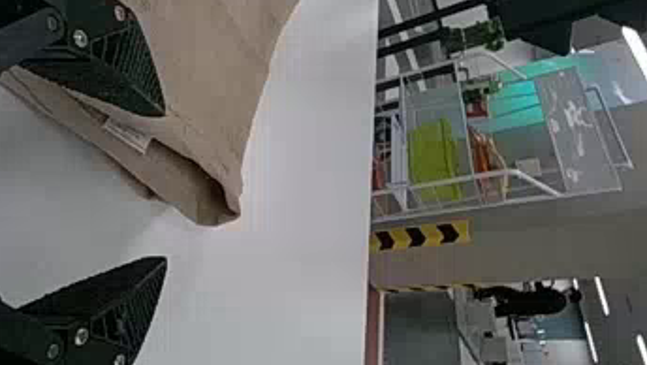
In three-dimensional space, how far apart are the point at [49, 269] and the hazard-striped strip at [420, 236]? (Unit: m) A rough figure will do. 2.4 metres
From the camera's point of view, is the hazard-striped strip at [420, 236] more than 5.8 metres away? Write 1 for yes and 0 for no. 0
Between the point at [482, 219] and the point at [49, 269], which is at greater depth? the point at [482, 219]
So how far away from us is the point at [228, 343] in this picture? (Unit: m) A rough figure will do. 0.3 metres
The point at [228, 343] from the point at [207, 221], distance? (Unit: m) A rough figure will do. 0.1 metres
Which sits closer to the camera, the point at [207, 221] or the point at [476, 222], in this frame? the point at [207, 221]
